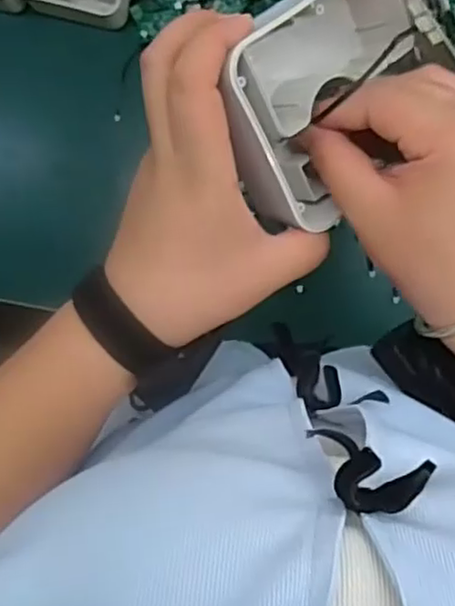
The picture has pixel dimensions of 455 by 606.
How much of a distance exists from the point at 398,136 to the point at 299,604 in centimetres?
19.3

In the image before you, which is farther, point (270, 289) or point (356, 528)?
point (270, 289)

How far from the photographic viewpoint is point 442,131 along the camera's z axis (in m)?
0.275

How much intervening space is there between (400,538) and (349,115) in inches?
7.27

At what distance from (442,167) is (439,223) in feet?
0.080

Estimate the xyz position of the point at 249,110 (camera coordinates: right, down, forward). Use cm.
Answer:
(1.0, -8.6, 29.6)

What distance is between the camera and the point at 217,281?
12.18 inches

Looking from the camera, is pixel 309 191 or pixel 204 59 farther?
pixel 309 191

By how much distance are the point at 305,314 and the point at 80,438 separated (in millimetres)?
324

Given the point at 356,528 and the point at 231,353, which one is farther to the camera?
the point at 231,353

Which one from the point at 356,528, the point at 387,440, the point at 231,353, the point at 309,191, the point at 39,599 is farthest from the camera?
the point at 231,353

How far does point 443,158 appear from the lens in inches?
10.87

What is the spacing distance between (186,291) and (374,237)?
0.090 meters

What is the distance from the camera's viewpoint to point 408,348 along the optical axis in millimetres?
348

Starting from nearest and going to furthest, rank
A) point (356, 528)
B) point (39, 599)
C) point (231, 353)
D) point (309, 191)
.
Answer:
point (39, 599)
point (356, 528)
point (309, 191)
point (231, 353)

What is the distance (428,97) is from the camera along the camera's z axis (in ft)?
0.934

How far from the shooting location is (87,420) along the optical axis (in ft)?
1.054

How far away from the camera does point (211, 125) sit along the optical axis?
288 millimetres

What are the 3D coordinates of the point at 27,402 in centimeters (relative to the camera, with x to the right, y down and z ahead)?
(-9.9, 4.9, 32.7)

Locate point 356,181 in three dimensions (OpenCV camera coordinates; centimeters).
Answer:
(5.9, -5.6, 30.7)

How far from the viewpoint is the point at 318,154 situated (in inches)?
12.71

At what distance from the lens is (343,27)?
352 millimetres
